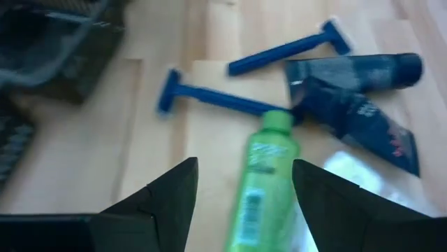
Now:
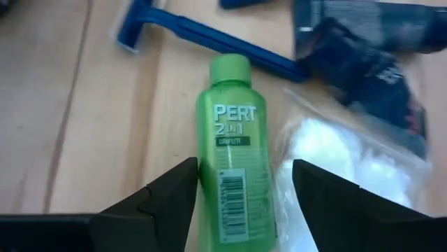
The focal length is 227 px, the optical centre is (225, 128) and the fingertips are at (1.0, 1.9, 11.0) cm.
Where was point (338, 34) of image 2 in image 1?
[317, 86]
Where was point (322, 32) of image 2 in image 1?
[305, 85]
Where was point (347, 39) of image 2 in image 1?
[326, 88]
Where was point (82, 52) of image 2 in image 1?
[132, 121]
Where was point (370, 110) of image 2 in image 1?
[359, 139]
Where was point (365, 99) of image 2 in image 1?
[353, 131]
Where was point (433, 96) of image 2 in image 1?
[420, 122]
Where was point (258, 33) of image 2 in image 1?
[259, 91]
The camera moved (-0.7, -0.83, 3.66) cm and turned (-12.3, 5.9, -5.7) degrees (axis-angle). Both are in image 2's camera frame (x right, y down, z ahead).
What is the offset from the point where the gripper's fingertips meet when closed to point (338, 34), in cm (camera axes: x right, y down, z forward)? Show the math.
Match in image 1: (317, 86)
Lens distortion: small
Corrected for the turn = (317, 86) rotated by (12.3, -5.9, 5.7) degrees = (302, 44)
Disparity in x = 302 - 338 = -36 px
Pixels from centre = 302 - 225 = 77 px
Depth = (focal length * move right - pixels from centre * move ahead) / disparity = (227 * (-0.7) - 77 * 3.66) / (-36) = (-158.9 - 281.82) / (-36) = -440.72 / (-36) = 12.2 cm
Right of the camera = (x - centre x) * depth / focal length = (338 - 225) * 12.2 / 227 = 6.1 cm
Down from the camera = (y - centre y) * depth / focal length = (34 - 128) * 12.2 / 227 = -5.1 cm
From the fingertips = (right, down, depth) - fingertips = (6.1, -5.1, 12.2) - (1.0, 1.9, 11.0) = (5.1, -7.0, 1.2) cm
Between the fingers? no
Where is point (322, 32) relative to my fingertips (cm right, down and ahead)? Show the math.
Match in image 1: (305, 85)
Lens distortion: small
Corrected for the turn = (305, 85) rotated by (12.3, -5.9, 5.7) degrees = (290, 41)
Disparity in x = 290 - 322 = -32 px
Pixels from centre = 290 - 225 = 65 px
Depth = (focal length * move right - pixels from centre * move ahead) / disparity = (227 * (-0.7) - 65 * 3.66) / (-32) = (-158.9 - 237.9) / (-32) = -396.8 / (-32) = 12.4 cm
Right of the camera = (x - centre x) * depth / focal length = (322 - 225) * 12.4 / 227 = 5.3 cm
Down from the camera = (y - centre y) * depth / focal length = (32 - 128) * 12.4 / 227 = -5.2 cm
From the fingertips = (right, down, depth) - fingertips = (5.3, -5.2, 12.4) - (1.0, 1.9, 11.0) = (4.3, -7.1, 1.4) cm
Between the fingers? no
